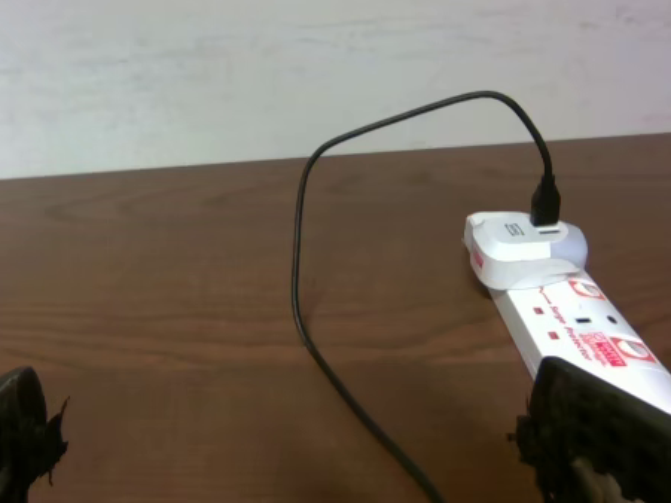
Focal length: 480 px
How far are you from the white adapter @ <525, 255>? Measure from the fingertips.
275 millimeters
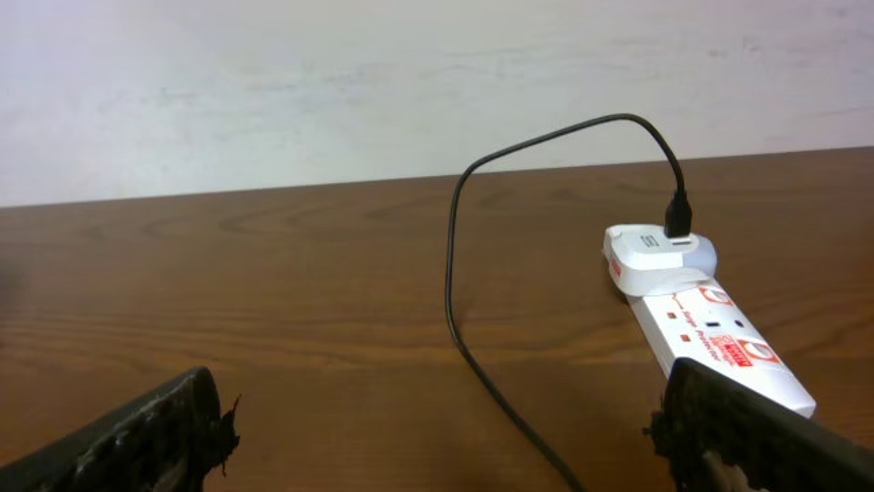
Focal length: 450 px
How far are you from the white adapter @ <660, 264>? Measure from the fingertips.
275 millimeters
